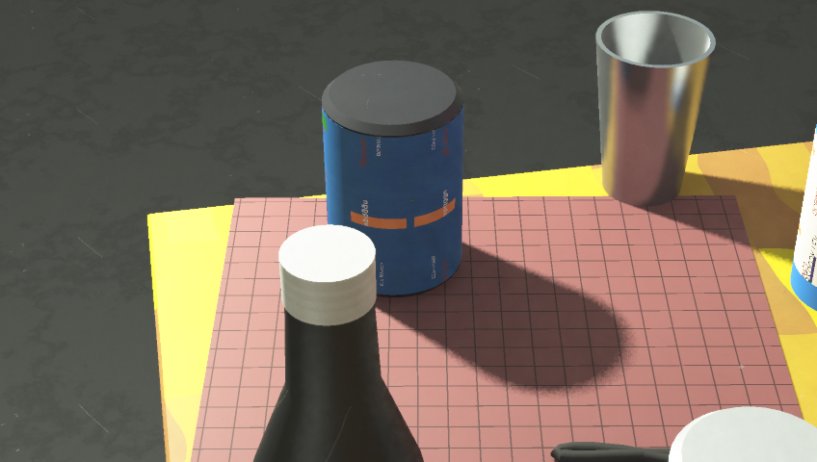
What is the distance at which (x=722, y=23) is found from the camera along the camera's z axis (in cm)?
261.5

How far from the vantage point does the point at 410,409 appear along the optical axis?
2.481 ft

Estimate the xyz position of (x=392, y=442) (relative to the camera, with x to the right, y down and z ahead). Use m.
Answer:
(-0.005, 0.070, 0.507)

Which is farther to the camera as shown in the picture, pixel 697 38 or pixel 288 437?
pixel 697 38

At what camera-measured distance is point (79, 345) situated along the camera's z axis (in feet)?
6.338

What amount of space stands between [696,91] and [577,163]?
4.637 ft

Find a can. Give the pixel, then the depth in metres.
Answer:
(397, 169), 0.776 metres

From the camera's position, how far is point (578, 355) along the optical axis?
0.788 m

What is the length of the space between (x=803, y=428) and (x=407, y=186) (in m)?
0.279

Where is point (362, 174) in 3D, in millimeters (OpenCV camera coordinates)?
(-23, -29, 782)

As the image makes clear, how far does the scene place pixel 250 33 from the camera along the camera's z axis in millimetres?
2602

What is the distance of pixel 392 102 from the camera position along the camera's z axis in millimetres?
783

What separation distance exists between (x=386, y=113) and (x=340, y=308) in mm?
317

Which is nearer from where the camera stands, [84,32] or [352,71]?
[352,71]

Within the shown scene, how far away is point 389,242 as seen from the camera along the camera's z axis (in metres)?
0.803

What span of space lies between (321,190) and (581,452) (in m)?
1.514

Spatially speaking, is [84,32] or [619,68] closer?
[619,68]

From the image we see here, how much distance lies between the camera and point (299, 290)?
0.467m
